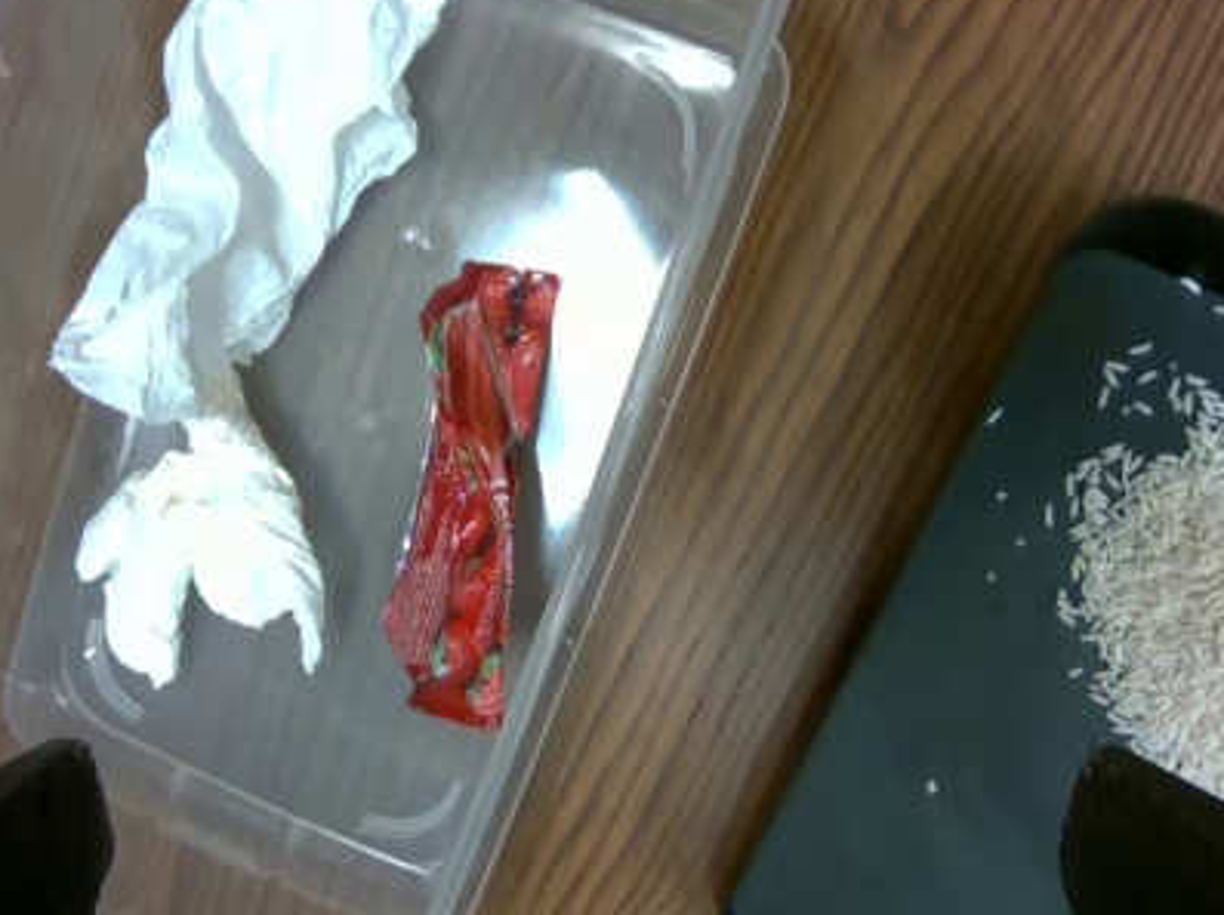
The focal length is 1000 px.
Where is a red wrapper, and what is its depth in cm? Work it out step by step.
Pixel: (488, 312)
Endpoints: (434, 712), (494, 267)
Span in the image = √((494 - 434)² + (712 - 267)²) = 449 px
Physical span ≈ 13.4 cm
Distance from the camera = focal length × physical span / span in the image = 1000 × 13.4 / 449 = 29.8 cm
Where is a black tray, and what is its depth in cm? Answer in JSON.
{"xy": [901, 891], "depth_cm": 32.0}
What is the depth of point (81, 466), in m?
0.349
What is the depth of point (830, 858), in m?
0.323
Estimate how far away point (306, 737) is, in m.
0.352
